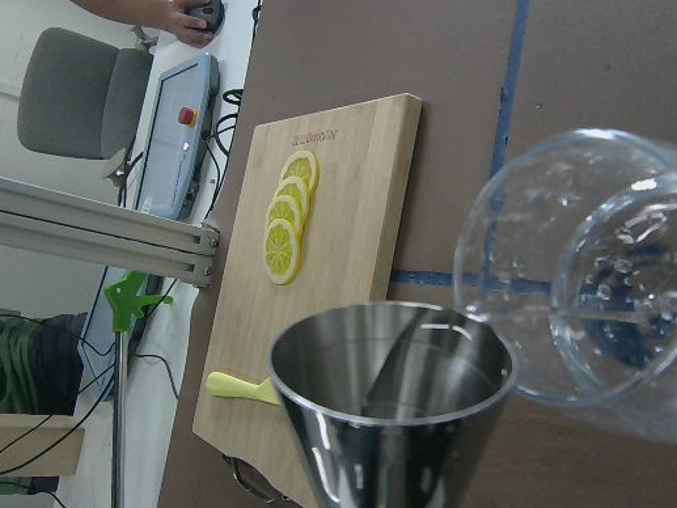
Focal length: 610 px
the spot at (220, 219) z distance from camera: 0.70 meters
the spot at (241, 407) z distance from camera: 0.56 meters
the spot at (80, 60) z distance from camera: 2.00 meters
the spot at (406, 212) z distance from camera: 0.47 meters
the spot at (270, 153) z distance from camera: 0.62 meters
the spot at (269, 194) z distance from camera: 0.60 meters
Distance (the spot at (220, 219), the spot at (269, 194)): 0.11 meters
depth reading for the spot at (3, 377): 1.42 meters
